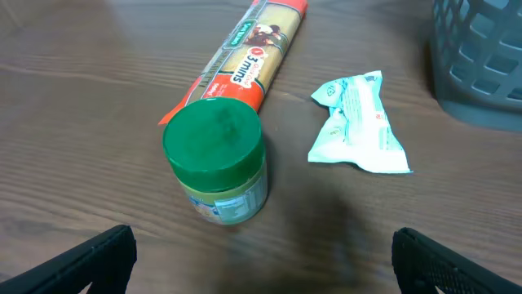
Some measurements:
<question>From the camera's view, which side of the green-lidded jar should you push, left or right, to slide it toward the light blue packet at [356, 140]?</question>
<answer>left</answer>
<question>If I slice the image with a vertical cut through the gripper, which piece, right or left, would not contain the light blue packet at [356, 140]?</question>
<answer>left</answer>
